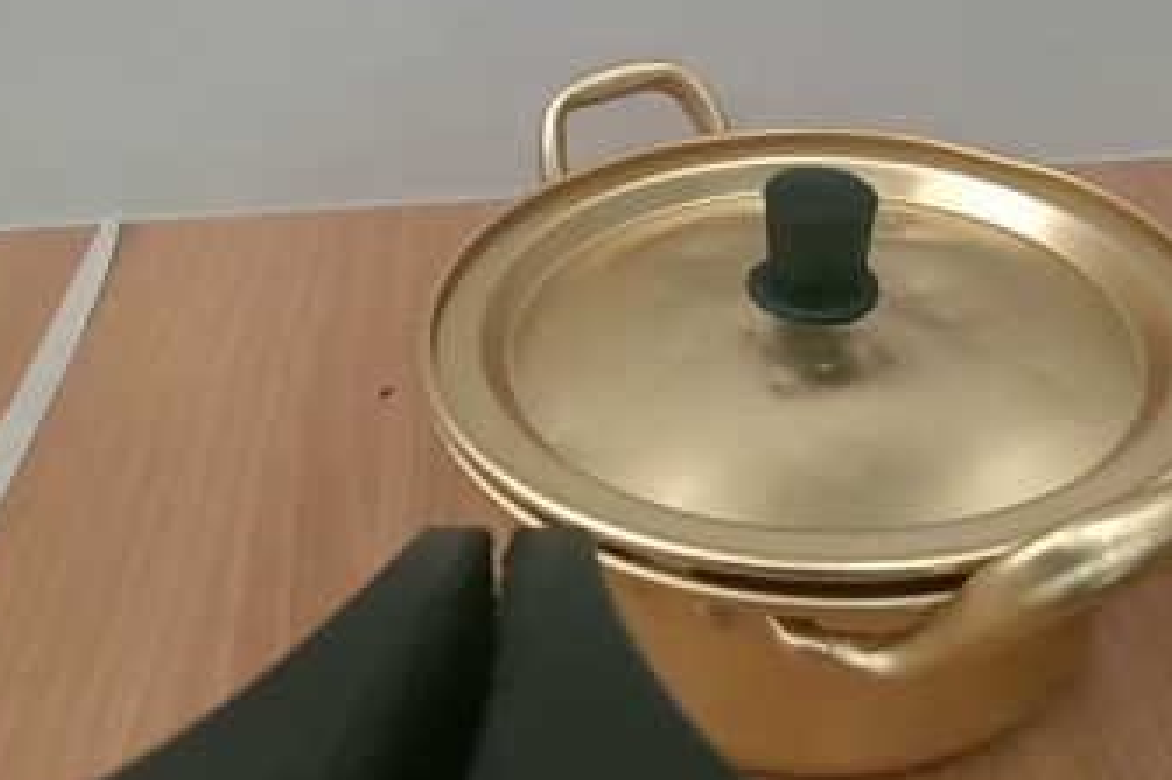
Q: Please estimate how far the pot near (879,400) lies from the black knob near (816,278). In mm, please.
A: Looks like 31mm.
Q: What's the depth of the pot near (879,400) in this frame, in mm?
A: Looks like 258mm.
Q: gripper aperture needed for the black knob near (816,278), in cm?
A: Looks like 2.0cm.
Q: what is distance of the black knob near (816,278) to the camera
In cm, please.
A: Approximately 27.7cm.
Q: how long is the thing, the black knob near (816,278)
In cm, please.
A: It measures roughly 3.1cm.
